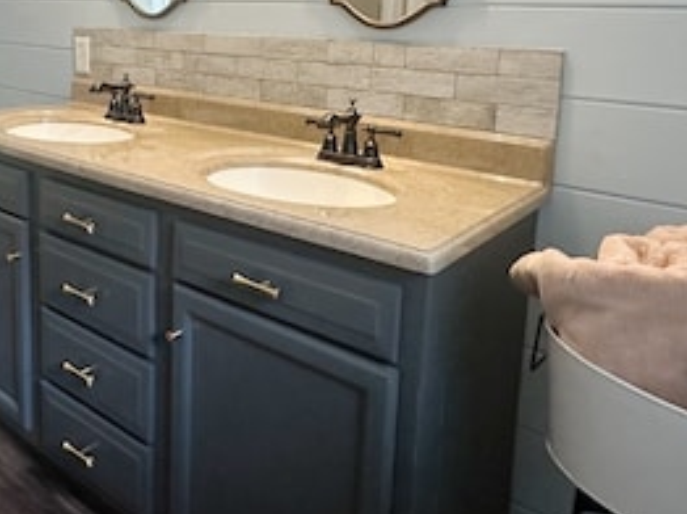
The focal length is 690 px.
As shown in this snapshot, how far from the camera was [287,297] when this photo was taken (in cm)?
124

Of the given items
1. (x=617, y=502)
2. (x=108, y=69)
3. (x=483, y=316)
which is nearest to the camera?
(x=617, y=502)

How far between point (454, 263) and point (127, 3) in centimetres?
146

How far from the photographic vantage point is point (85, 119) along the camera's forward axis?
6.55 feet

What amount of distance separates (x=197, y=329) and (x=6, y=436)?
102cm

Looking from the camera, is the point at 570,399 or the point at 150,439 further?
the point at 150,439

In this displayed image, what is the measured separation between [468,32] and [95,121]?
3.68 feet

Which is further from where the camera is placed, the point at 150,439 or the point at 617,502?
the point at 150,439

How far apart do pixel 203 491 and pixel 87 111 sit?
125 centimetres

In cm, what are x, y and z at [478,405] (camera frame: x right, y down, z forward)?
(23, 25, 144)

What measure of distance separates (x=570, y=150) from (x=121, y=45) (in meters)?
1.39

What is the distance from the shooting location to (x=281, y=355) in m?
1.29

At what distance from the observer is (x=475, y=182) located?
4.99 feet

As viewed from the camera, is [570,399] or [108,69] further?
[108,69]

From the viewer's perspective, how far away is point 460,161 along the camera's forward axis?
5.21ft

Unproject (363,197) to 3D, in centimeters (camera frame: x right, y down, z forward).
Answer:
(3, -13, 149)

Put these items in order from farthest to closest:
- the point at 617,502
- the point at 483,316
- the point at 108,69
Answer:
1. the point at 108,69
2. the point at 483,316
3. the point at 617,502

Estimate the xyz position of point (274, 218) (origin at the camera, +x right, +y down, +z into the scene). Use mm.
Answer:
(-125, -71, 1187)

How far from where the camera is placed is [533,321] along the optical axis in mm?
1626

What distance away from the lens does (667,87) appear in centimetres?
138

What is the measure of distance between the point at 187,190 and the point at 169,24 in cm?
93

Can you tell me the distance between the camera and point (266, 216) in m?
1.19

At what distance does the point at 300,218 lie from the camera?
1168 millimetres
